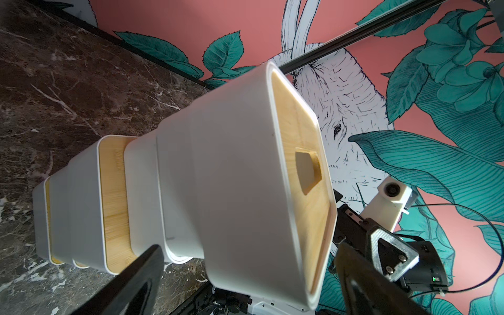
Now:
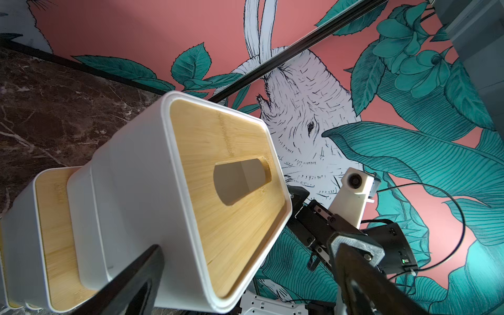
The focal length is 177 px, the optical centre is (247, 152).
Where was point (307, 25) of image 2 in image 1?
[348, 23]
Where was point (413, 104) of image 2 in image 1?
[455, 118]
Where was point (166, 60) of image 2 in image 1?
[200, 45]
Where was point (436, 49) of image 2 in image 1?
[490, 61]
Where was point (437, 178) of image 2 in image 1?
[472, 199]
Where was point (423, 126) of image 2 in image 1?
[463, 143]
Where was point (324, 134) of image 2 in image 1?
[351, 138]
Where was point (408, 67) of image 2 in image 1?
[455, 78]
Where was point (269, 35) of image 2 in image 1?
[306, 30]
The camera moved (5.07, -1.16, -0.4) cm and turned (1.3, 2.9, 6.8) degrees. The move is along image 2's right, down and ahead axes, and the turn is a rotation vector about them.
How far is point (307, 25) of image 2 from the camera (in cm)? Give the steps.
In image 1: (348, 23)
Lens distortion: small, but non-square pixels can throw off triangulation
Depth by eye ≈ 67.7 cm
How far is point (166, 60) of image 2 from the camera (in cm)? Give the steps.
In image 1: (200, 45)
Lens distortion: small, but non-square pixels can throw off triangulation
Depth by eye ≈ 62.0 cm
